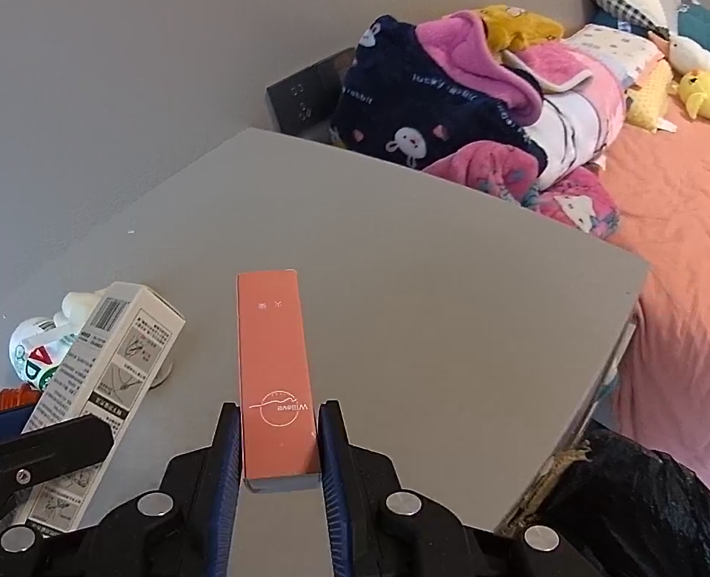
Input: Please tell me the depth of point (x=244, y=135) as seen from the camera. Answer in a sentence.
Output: It's 54.9 centimetres away.
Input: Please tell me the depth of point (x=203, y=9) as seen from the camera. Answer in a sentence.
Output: It's 44.8 centimetres away.
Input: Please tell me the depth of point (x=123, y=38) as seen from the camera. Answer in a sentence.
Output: It's 39.8 centimetres away.
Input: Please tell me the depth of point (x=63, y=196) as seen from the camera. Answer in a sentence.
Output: It's 42.1 centimetres away.
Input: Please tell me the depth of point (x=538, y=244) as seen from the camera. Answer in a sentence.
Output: It's 31.7 centimetres away.
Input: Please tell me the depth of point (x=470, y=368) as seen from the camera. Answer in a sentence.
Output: It's 25.8 centimetres away.
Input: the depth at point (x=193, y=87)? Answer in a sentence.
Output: It's 48.5 centimetres away.
